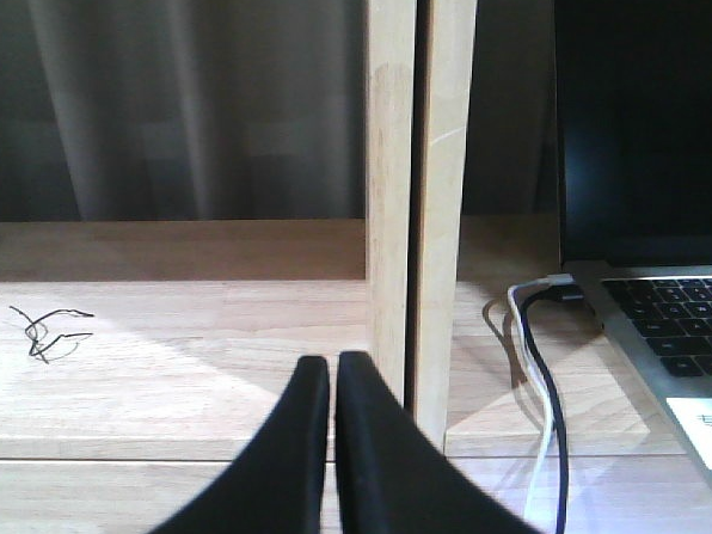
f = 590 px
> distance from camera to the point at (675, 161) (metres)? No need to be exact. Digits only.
0.48
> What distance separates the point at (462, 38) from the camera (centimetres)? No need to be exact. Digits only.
24
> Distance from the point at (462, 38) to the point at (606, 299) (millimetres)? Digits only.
262
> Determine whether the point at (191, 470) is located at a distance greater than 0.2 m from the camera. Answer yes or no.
Yes
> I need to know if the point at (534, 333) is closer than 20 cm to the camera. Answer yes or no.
No
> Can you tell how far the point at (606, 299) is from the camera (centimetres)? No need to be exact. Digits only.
43
